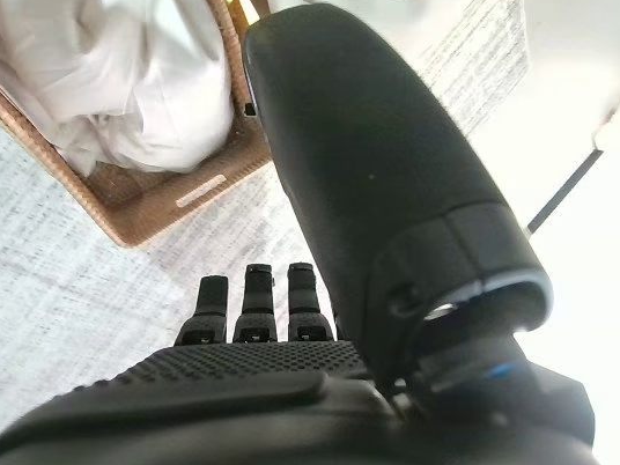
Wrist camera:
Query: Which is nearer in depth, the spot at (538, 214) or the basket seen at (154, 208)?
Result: the basket seen at (154, 208)
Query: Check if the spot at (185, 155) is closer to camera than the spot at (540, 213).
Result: yes
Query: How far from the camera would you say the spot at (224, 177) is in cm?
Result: approximately 63 cm
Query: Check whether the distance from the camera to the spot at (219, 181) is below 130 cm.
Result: yes
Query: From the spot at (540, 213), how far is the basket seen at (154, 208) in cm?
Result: approximately 220 cm
